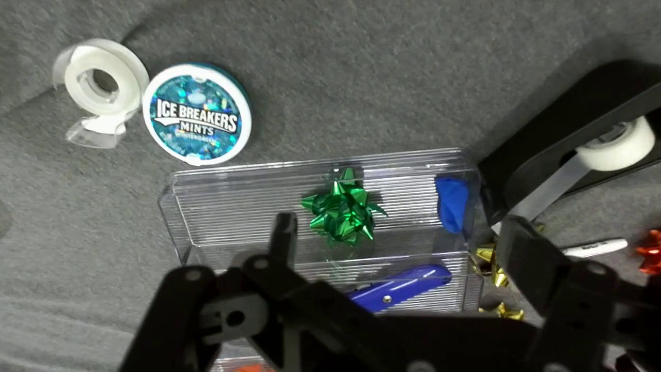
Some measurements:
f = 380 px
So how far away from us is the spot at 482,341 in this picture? 8.7 centimeters.
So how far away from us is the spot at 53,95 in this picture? 27.9 centimeters.
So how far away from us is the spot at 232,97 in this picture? 26.6 centimeters.
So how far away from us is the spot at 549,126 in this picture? 27.7 centimeters.
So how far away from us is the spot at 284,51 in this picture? 26.7 centimeters.
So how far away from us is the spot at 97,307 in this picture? 40.0 centimeters.
